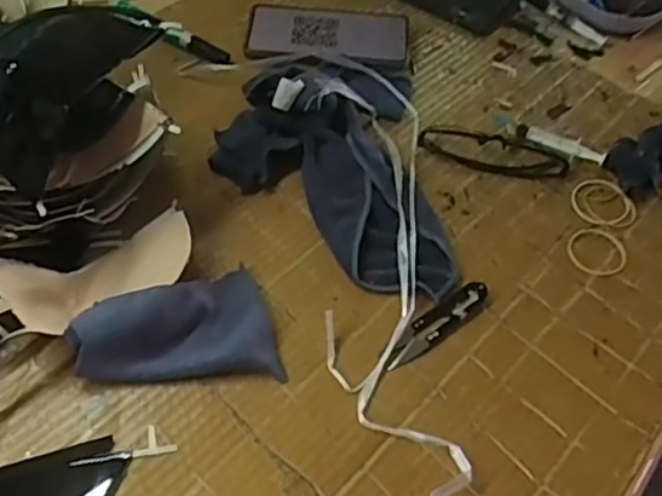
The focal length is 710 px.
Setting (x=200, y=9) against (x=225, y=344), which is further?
(x=200, y=9)

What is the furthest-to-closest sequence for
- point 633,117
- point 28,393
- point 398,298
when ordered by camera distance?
point 633,117, point 398,298, point 28,393

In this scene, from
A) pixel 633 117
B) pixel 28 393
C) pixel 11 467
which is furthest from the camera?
pixel 633 117

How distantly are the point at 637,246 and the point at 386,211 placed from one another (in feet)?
0.70

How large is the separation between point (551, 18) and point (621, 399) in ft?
1.48

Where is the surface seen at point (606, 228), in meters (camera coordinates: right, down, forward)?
(0.236, -0.017, 0.617)

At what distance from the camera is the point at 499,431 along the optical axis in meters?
0.51

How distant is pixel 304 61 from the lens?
68.4 cm

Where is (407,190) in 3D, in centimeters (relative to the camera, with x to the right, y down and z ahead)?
(6.5, -4.9, 60.7)

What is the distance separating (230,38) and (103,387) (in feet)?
1.27

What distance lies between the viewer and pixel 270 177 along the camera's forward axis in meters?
0.60

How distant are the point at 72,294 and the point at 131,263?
0.05 meters

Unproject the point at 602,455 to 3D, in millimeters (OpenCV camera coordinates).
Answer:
(188, 144, 500)

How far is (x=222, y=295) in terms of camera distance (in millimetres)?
544

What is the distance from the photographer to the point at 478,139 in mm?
662

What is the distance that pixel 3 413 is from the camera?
47.5 cm

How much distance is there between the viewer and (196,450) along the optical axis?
1.545 feet

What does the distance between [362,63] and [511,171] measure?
173 mm

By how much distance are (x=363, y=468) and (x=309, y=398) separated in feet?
0.20

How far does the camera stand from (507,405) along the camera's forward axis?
518 mm

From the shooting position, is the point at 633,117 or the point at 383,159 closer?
the point at 383,159

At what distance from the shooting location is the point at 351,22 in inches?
29.23

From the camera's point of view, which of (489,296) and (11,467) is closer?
(11,467)
